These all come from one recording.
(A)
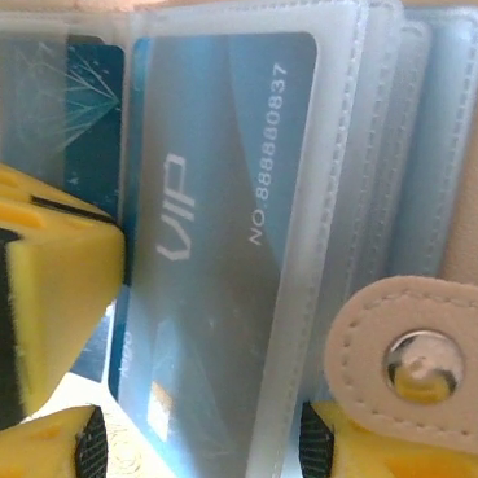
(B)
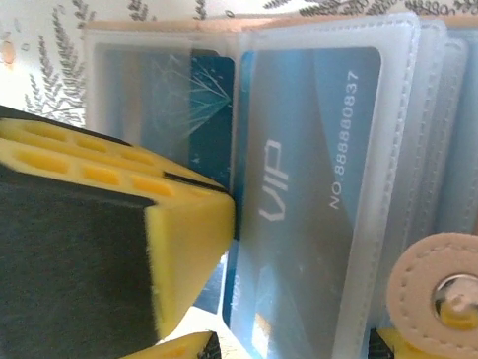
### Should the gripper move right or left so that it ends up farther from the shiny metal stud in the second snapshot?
left

